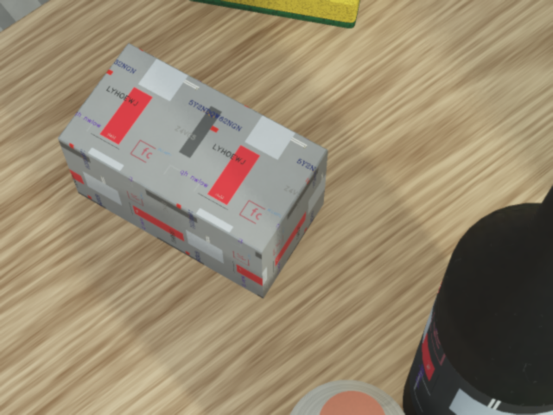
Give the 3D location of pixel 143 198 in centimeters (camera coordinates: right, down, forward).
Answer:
(-7.0, -0.5, 65.0)

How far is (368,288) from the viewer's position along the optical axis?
2.254ft

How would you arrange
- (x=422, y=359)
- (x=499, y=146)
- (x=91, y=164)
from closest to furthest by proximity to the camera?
(x=422, y=359) < (x=91, y=164) < (x=499, y=146)

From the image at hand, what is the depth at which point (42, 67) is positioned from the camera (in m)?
0.74

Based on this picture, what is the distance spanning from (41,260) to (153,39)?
0.15 meters

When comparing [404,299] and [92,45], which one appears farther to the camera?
[92,45]

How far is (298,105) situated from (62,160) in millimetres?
142

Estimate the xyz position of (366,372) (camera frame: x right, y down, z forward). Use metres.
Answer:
(0.049, 0.089, 0.668)

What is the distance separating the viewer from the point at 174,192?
630mm

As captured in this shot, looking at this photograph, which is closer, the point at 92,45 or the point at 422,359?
the point at 422,359

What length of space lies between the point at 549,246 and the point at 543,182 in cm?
29.9

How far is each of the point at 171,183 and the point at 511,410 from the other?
8.43 inches

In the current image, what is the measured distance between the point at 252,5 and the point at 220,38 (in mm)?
28

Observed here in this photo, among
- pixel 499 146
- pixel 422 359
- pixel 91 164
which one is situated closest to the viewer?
pixel 422 359

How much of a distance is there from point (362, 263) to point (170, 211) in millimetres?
119

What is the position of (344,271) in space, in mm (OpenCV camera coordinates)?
(38, 36, 691)

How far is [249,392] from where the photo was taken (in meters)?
0.66

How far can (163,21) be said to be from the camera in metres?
0.75

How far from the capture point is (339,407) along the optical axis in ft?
1.76

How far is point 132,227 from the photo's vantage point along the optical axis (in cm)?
70.1

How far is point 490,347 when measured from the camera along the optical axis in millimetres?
473

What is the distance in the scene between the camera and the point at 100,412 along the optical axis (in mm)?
660
